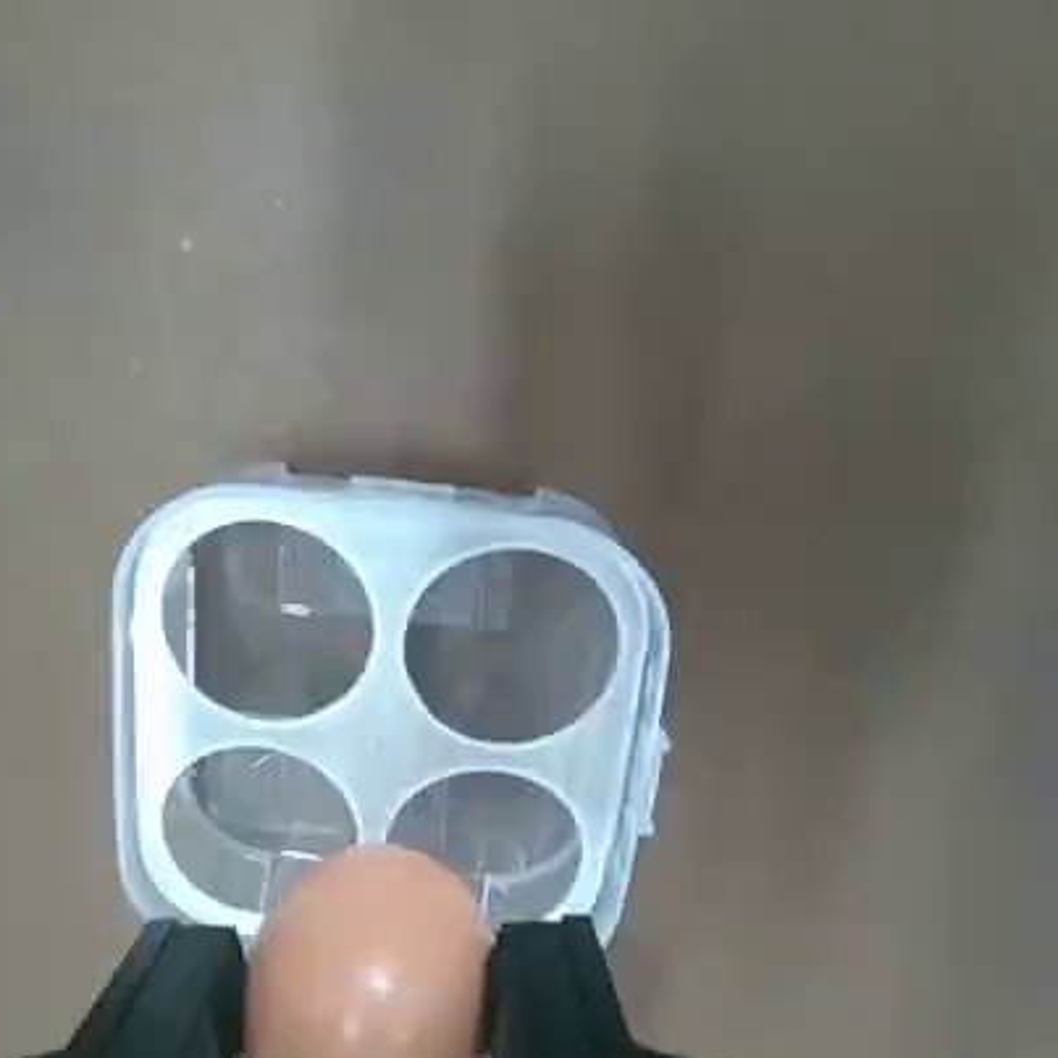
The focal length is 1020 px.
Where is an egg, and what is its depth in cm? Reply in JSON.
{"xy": [366, 970], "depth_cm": 12.4}
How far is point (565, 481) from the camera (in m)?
0.211
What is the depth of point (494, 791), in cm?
22.2
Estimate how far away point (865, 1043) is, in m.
0.256
